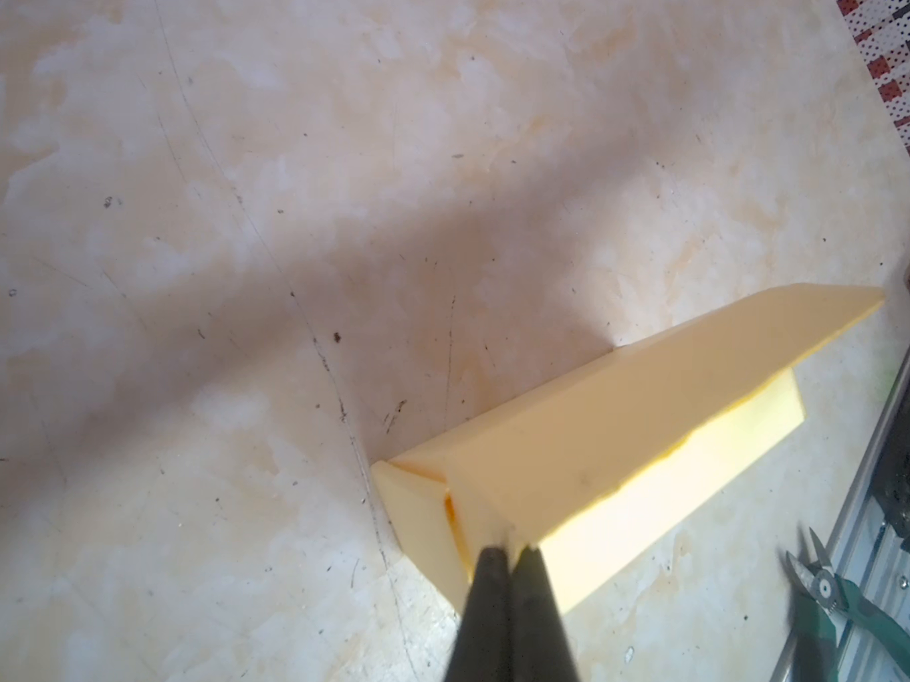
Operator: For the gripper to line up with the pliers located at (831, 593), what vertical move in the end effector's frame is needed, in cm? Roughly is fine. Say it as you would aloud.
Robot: Down twenty-one centimetres
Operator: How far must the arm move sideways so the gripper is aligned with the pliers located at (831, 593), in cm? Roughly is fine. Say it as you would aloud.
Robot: Right twenty-two centimetres
